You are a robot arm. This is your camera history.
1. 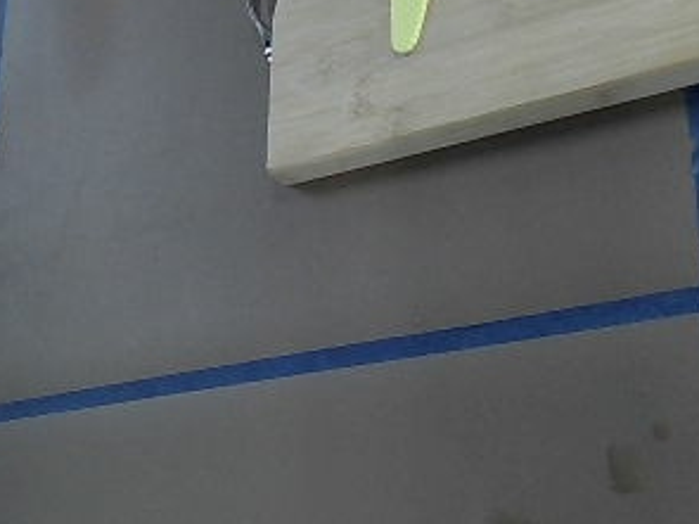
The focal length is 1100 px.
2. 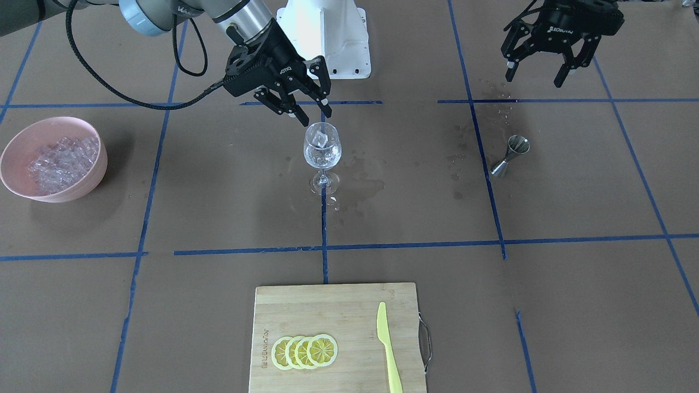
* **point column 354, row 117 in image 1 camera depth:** 482 millimeters
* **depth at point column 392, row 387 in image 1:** 448 millimeters
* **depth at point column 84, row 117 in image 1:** 604 millimeters
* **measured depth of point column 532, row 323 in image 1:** 425 millimeters
